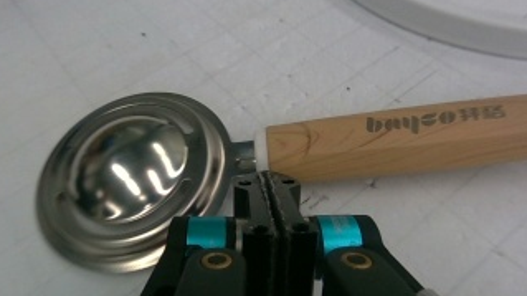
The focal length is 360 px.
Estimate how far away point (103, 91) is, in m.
0.154
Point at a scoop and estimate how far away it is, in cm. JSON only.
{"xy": [142, 166], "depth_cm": 12.8}
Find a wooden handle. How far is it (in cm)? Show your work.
Location: (484, 131)
Opposite edges: (420, 106), (427, 168)
Size in the image = sqrt((427 - 420)**2 + (168 - 106)**2) = 62 px
Actual size ~ 2.0 cm
Distance from the camera = focal length * actual size / size in the image = 360 * 2.0 / 62 = 11.6 cm
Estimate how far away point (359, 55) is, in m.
0.152
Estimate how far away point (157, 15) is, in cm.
17.6
